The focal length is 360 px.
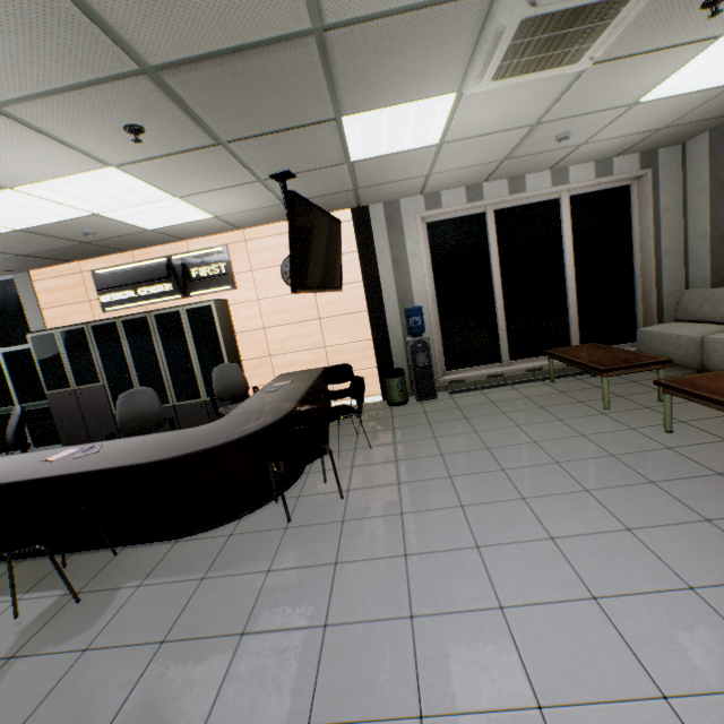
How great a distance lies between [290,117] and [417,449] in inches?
136

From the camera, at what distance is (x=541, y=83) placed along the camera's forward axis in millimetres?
2994

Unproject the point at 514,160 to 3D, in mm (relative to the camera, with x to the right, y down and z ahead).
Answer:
(2049, -2719, 4875)

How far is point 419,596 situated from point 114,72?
3532 millimetres

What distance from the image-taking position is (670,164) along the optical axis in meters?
5.60

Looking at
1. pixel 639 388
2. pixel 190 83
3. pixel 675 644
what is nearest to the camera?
pixel 675 644

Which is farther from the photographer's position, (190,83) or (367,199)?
(367,199)

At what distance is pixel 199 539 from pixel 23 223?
13.3 ft

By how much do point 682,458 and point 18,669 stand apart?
197 inches

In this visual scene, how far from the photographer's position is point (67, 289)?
6438 mm

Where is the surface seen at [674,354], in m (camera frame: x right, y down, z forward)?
(4.47, -0.10, 5.17)

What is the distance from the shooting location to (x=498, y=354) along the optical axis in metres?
6.43

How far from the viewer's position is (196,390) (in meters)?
6.07

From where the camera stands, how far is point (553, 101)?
11.1 ft

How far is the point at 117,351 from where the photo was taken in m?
6.02

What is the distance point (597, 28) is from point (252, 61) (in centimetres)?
220

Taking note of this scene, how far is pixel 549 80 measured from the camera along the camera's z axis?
9.78ft

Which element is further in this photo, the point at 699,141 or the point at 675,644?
the point at 699,141

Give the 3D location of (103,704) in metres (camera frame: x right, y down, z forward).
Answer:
(-1.33, 1.76, 1.86)

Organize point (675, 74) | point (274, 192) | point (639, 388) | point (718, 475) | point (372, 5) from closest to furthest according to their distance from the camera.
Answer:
point (372, 5), point (718, 475), point (675, 74), point (274, 192), point (639, 388)

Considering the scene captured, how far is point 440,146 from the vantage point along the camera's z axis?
158 inches

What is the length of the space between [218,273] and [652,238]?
7.10 metres

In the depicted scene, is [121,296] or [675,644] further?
[121,296]
